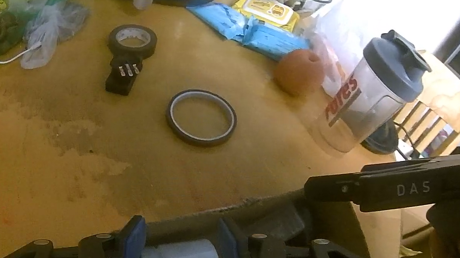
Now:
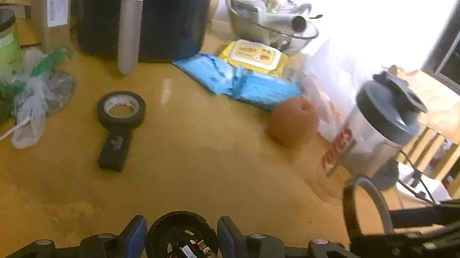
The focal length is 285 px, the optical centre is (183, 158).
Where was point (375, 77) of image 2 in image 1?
[383, 35]
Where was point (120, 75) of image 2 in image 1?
[134, 11]
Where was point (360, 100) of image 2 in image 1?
[367, 52]
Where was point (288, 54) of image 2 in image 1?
[300, 14]
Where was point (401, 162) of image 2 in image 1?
[401, 139]
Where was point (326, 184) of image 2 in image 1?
[327, 135]
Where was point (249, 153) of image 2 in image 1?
[254, 95]
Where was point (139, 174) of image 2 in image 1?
[144, 99]
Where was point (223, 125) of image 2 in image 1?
[231, 66]
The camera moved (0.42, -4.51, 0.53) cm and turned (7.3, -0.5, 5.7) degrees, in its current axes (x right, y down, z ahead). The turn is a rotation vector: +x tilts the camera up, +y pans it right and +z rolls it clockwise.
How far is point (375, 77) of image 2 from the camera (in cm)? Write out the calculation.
In image 1: (383, 35)
Lens distortion: too large to triangulate
Depth ~ 28.0 cm
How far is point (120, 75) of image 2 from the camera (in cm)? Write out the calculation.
In image 1: (134, 11)
Lens distortion: too large to triangulate
Depth ~ 48.2 cm
